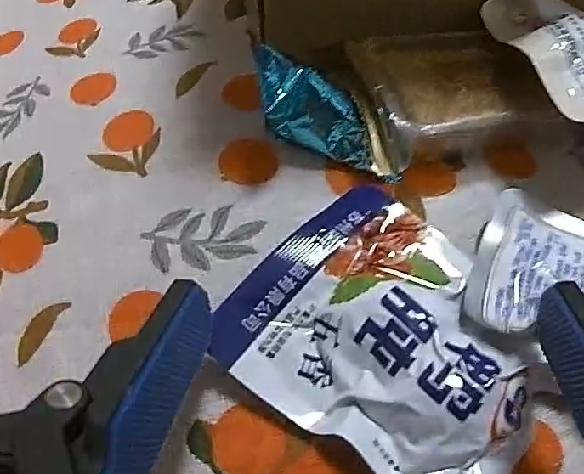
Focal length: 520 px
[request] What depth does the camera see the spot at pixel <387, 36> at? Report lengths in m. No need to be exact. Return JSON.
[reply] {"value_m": 0.19}
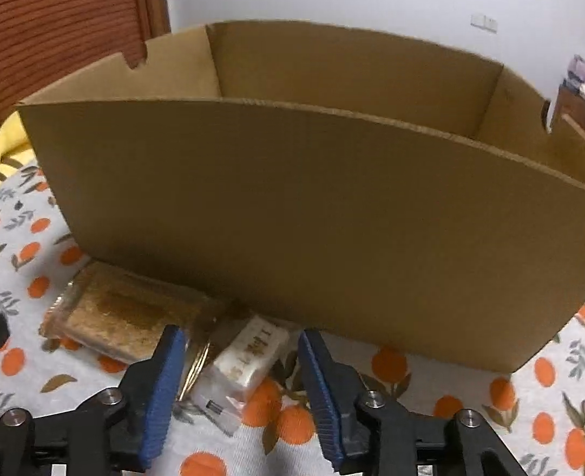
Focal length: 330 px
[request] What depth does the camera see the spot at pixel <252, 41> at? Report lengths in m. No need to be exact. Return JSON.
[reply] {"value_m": 0.29}
